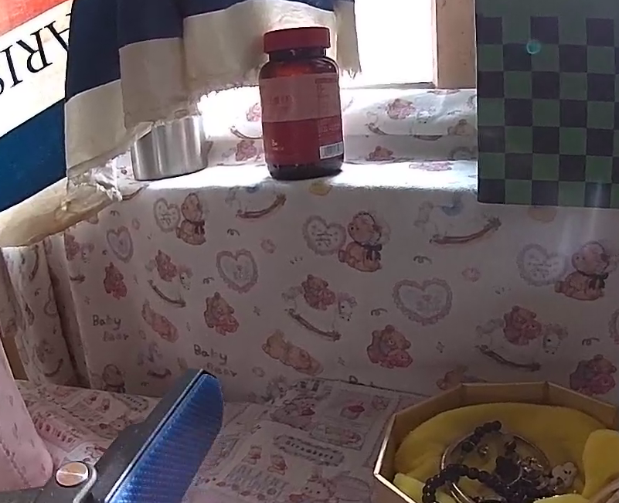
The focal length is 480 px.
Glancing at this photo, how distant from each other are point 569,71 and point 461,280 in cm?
13.4

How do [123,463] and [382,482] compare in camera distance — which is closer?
[123,463]

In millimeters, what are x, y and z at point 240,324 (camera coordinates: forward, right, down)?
(353, -53, 54)

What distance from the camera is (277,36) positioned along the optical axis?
29.8 centimetres

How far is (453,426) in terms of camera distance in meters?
0.226

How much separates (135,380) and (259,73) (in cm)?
30.4

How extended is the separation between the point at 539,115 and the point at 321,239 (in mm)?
154

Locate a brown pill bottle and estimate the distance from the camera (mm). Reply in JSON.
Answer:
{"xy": [301, 107], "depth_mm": 302}

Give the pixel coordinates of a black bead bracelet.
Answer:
(464,482)

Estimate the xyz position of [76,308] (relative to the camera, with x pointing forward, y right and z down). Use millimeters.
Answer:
(419, -228, 55)

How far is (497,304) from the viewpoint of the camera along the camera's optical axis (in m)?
0.261

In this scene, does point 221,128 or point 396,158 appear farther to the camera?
point 221,128

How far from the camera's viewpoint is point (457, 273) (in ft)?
0.869

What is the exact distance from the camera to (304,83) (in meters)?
0.298

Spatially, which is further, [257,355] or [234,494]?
[257,355]

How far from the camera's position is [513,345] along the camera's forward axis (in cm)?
26.4

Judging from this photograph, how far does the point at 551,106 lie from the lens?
191 millimetres

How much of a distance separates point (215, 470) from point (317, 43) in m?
0.279

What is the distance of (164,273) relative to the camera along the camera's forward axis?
0.373 m
